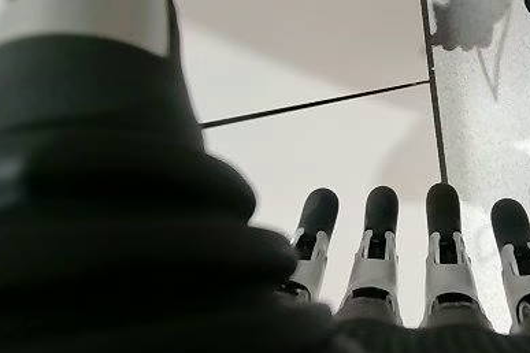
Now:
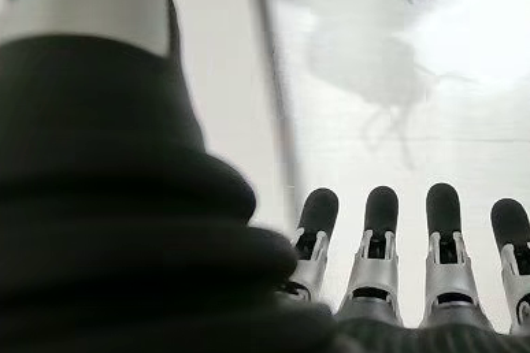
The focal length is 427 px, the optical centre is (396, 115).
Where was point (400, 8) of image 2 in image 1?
out of view
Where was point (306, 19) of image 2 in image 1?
[474, 147]
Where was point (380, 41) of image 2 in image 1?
out of view
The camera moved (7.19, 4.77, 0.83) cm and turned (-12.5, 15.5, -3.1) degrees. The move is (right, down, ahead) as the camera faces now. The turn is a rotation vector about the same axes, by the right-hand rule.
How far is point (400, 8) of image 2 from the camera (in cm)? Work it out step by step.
In image 1: out of view, so can't triangulate
Estimated depth ≈ 59.8 cm
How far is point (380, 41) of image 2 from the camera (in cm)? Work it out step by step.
In image 1: out of view, so can't triangulate
Estimated depth ≈ 61.2 cm
